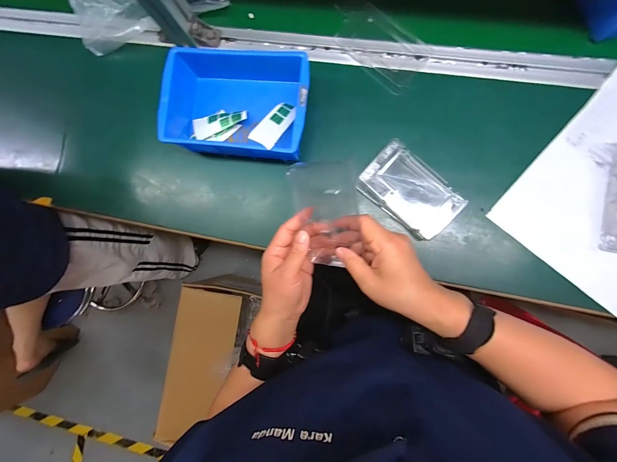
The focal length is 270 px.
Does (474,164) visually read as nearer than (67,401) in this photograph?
Yes

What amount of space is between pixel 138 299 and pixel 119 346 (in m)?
0.297

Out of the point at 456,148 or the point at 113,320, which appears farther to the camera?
the point at 113,320

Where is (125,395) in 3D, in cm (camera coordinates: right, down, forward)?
(-84.8, 76.7, 124.9)

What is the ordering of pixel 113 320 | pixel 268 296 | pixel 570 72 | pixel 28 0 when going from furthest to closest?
pixel 113 320, pixel 28 0, pixel 570 72, pixel 268 296

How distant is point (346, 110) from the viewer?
40.1 cm

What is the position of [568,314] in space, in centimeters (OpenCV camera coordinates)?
(93.6, 30.3, 96.9)

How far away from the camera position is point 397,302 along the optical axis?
27.7 centimetres

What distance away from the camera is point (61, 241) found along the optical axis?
52.3cm

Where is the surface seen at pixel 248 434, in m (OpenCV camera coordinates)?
(-0.053, 0.179, 0.237)

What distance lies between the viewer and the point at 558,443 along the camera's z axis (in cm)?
20.6

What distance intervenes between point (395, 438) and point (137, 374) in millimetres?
1448

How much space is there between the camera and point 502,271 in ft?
1.234

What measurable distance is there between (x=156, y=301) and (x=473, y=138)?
127.4 cm

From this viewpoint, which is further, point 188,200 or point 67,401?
point 67,401

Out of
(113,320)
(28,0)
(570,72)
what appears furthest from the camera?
(113,320)

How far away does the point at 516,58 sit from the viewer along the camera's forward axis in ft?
1.256

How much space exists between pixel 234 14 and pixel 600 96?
547 mm

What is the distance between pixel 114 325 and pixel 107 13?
1214 millimetres

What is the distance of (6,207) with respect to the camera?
0.441 metres

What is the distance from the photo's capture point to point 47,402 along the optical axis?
119.5 cm

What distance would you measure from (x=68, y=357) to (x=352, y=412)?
1537mm

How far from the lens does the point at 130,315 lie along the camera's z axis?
3.863 feet
